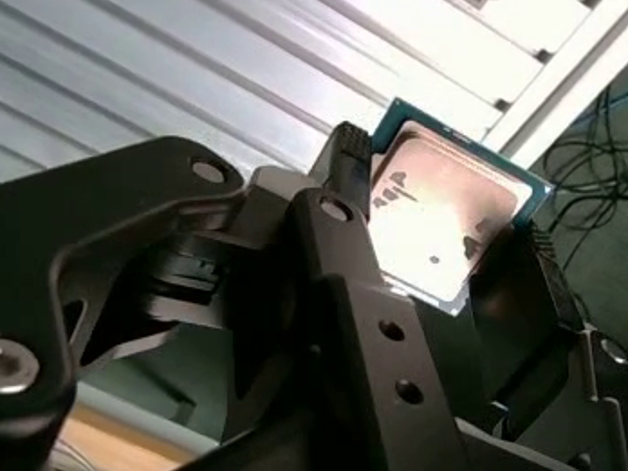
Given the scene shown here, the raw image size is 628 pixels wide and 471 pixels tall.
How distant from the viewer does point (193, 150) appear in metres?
0.11

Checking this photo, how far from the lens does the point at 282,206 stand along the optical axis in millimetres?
120

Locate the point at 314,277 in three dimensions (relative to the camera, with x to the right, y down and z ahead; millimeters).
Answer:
(0, 6, 95)

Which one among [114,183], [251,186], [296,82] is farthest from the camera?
[296,82]

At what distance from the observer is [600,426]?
9.5 centimetres

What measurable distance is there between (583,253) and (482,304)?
1.52 metres

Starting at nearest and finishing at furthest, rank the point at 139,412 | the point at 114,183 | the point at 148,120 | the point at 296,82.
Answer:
the point at 114,183
the point at 296,82
the point at 148,120
the point at 139,412

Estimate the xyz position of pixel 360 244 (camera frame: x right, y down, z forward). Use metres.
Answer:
(0.007, 0.001, 0.106)

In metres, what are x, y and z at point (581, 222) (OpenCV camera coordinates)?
(0.584, -0.028, 1.509)

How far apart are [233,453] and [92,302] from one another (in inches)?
1.22

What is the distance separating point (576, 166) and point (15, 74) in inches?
46.32

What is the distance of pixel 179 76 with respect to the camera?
47.0 centimetres

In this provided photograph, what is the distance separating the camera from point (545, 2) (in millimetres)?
378

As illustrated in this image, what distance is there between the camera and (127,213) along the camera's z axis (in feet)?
0.30

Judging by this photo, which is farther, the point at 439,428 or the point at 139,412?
the point at 139,412

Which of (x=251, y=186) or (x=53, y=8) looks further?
(x=53, y=8)

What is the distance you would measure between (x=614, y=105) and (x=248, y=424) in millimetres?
1369

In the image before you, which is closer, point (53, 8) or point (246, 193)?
point (246, 193)

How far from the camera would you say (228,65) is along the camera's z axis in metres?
0.46

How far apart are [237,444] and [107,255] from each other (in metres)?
0.03

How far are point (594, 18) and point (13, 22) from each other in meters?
0.35

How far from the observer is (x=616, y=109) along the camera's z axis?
1315mm

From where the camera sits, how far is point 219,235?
106 millimetres
